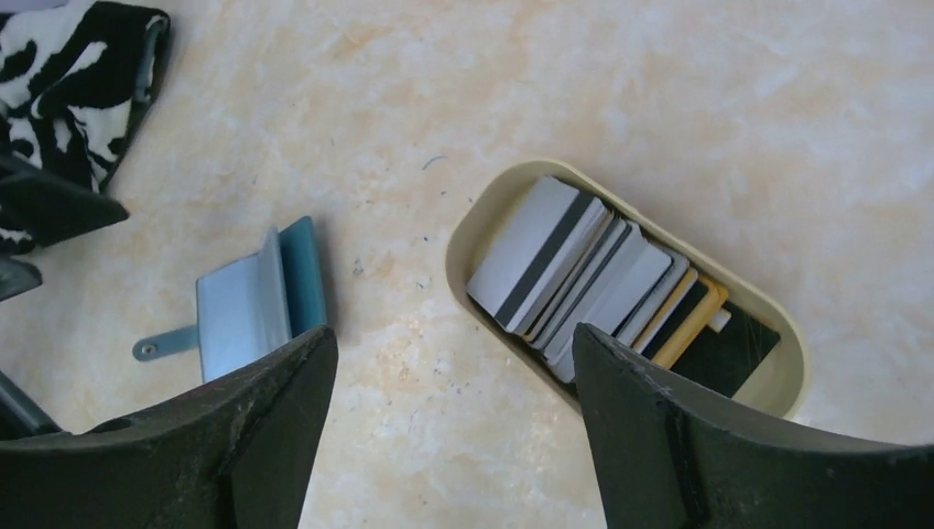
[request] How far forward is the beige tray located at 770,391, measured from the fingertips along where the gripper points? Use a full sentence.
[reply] In the gripper's forward direction, the gap from the tips to the beige tray located at 770,391 measures 1.9 cm.
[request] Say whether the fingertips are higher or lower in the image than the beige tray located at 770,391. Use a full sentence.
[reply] The fingertips are higher in the image.
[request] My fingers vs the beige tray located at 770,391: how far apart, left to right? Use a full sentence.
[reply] The lateral offset of the beige tray located at 770,391 from the gripper fingertips is 14.9 cm right.
